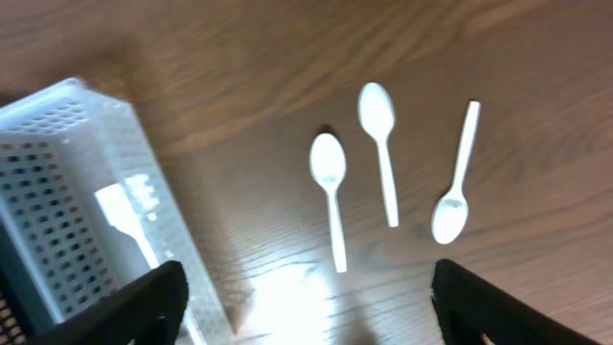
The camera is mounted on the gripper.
Q1. My fingers vs the white basket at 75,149: how far apart, left to right?
A1. left: 272 mm

Q2. find the forward offset of the spoon at 450,216 from the fingertips along the gripper's axis
A2. 238 mm

Q3. Does the spoon at 450,216 lie on the left-hand or right-hand side of the gripper?
A3. right

